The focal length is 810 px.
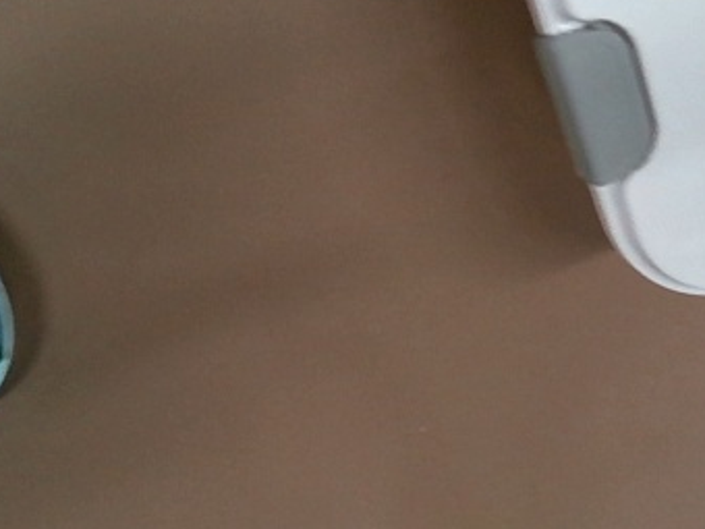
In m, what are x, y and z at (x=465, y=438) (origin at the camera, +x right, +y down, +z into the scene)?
(0.082, 0.127, 0.574)

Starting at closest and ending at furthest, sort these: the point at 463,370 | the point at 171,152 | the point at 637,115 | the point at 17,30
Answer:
1. the point at 637,115
2. the point at 17,30
3. the point at 171,152
4. the point at 463,370

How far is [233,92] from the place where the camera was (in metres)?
0.458

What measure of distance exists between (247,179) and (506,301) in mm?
184

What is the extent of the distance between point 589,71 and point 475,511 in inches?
15.75

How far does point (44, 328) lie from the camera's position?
0.514 meters

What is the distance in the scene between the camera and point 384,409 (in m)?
0.558

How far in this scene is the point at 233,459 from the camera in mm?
567

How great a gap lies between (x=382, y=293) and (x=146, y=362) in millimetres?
157

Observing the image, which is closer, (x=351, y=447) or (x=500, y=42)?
(x=500, y=42)

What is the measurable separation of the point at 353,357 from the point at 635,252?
23.8 centimetres

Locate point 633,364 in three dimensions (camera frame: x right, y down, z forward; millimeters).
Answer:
(201, 71, 555)

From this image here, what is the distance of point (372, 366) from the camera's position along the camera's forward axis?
541mm

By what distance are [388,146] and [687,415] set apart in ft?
1.025

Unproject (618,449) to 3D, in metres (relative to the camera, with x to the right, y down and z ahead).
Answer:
(0.203, 0.141, 0.588)

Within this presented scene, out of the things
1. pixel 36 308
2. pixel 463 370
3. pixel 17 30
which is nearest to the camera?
pixel 17 30

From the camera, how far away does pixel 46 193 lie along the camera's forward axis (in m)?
0.477

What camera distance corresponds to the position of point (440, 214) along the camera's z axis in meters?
0.497

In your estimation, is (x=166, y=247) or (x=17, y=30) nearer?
(x=17, y=30)

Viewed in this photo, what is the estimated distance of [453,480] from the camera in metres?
0.590

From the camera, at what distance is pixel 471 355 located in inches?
21.36

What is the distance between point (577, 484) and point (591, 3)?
416 mm

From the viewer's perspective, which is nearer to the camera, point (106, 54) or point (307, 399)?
point (106, 54)
